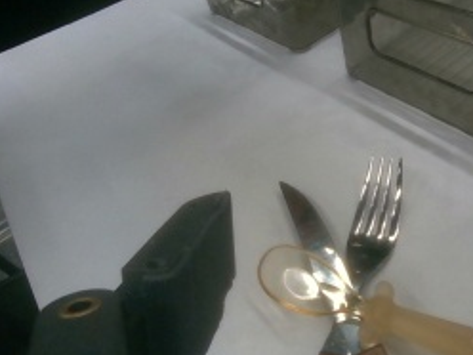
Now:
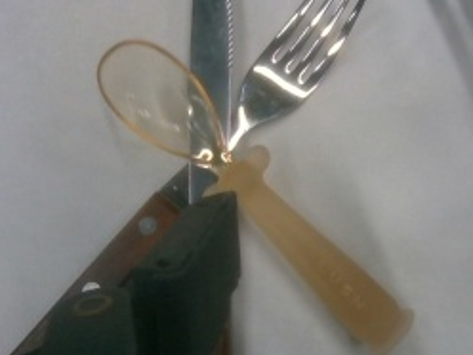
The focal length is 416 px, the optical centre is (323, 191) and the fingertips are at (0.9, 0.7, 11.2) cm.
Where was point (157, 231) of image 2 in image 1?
out of view
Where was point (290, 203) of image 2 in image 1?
[424, 311]
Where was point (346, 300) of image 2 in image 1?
out of view
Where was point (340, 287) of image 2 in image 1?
out of view
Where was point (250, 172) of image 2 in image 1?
[385, 301]
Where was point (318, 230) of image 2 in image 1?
[456, 322]
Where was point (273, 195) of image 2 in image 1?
[408, 311]
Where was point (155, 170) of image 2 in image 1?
[313, 334]
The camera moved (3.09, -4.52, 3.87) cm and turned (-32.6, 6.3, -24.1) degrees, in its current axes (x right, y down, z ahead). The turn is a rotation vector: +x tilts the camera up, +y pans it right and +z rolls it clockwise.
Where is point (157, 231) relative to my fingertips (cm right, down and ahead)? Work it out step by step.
In image 1: out of view, so can't triangulate
Estimated depth ≈ 13.7 cm
Right of the camera = (x - centre x) × depth / focal length = (157 - 323) × 13.7 / 416 = -5.5 cm
Down from the camera = (y - centre y) × depth / focal length = (231 - 191) × 13.7 / 416 = 1.3 cm
From the fingertips = (right, down, depth) - fingertips = (-5.5, 1.3, 13.7) - (0.9, 0.7, 11.2) = (-6.4, 0.6, 2.5) cm
Would the fingertips close on that exact spot? no
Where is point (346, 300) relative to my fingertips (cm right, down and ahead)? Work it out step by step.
In image 1: out of view, so can't triangulate
Estimated depth ≈ 13.3 cm
Right of the camera = (x - centre x) × depth / focal length = (346 - 323) × 13.3 / 416 = 0.7 cm
Down from the camera = (y - centre y) × depth / focal length = (300 - 191) × 13.3 / 416 = 3.5 cm
From the fingertips = (right, down, depth) - fingertips = (0.7, 3.5, 13.3) - (0.9, 0.7, 11.2) = (-0.2, 2.8, 2.1) cm
Would the fingertips close on that exact spot? no
